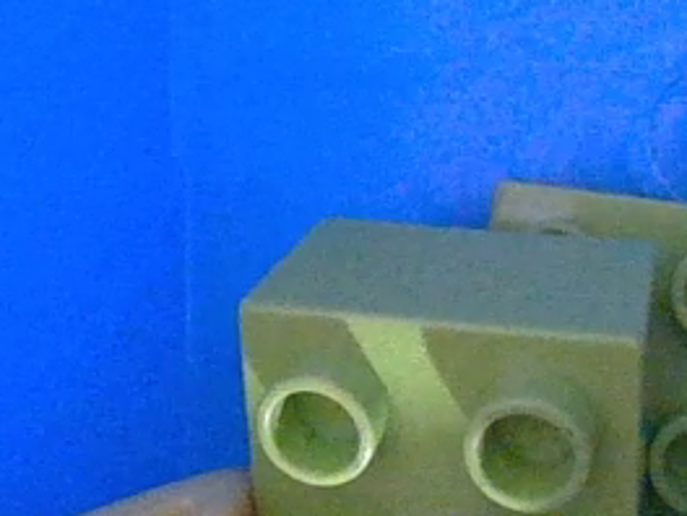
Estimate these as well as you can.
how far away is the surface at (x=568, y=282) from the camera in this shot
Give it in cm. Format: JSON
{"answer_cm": 8.1}
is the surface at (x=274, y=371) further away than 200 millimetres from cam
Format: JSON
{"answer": false}
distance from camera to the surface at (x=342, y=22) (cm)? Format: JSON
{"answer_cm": 11.4}
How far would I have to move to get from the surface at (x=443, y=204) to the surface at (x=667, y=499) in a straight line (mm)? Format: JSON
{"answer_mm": 38}
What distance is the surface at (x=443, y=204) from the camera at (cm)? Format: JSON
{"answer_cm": 11.2}
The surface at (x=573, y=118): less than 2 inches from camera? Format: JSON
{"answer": false}
